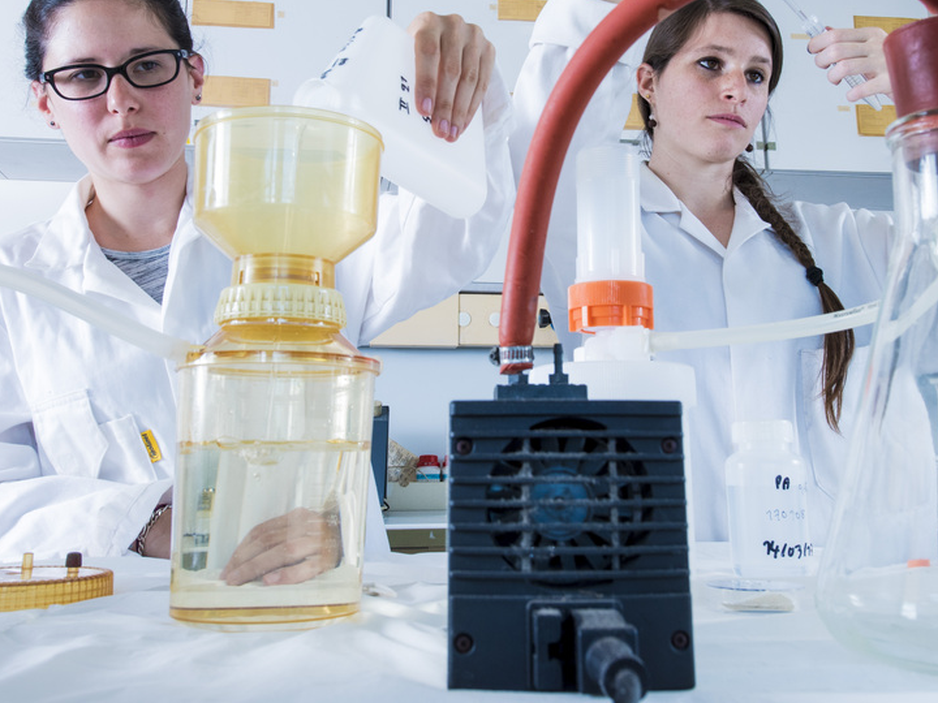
Q: Check which of the yellow filtration funnel at [287, 188] and the large white plastic container at [399, 120] is farther from the camera.
A: large white plastic container
Q: Determine whether the yellow filtration funnel at [287, 188] is wider than 18 cm. Yes or no?
A: No
Q: Any idea how wide the large white plastic container at [399, 120] is (centimetres)? Just the number.
A: 10.6
Q: Please tell me the depth of the clear glass flask at [900, 435] as seen from the camera. (Unit: centimetres) Just the number.
A: 43.2
Q: How far away does the red rubber tubing at [646, 17] sit from the point where this was shot (centimetres)? Just the number.
A: 51.2
